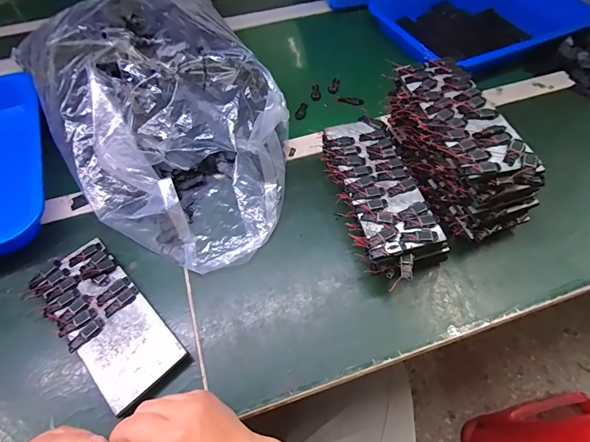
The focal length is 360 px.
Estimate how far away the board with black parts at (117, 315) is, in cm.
38.1
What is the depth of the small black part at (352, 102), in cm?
57.9
